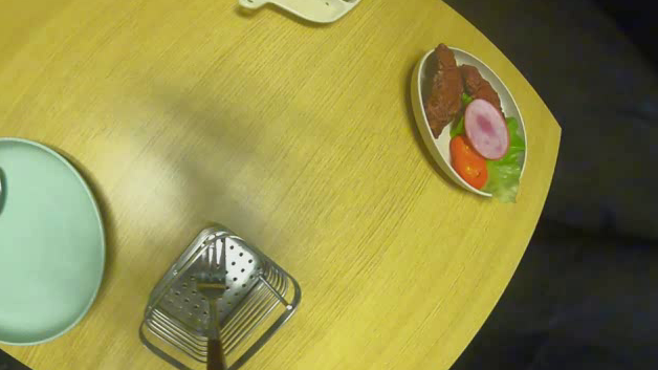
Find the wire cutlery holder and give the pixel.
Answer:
[260,311]

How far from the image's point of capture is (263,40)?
32.7cm

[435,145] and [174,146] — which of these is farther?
[435,145]

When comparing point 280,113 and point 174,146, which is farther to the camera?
point 280,113

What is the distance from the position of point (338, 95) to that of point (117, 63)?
0.218 meters

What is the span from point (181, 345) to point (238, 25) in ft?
1.240

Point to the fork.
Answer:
[213, 338]

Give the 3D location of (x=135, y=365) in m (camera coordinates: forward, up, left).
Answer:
(0.258, -0.206, 0.186)

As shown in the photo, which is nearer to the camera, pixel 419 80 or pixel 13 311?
pixel 13 311

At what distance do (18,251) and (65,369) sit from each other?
161 mm

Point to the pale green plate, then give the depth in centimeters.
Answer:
[45, 254], 22.6 centimeters

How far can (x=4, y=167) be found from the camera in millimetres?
212

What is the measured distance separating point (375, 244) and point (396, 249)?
27 millimetres

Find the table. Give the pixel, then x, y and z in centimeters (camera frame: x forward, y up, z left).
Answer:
[207,108], at (30.0, 8.5, 10.4)

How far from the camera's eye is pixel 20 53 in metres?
0.234

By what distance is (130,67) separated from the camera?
0.909 feet

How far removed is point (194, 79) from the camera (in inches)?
11.73

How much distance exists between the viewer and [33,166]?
22.4 cm

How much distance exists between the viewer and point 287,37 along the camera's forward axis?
33.7cm

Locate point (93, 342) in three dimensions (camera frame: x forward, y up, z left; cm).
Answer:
(24.4, -17.3, 22.6)

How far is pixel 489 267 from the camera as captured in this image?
1.353 ft
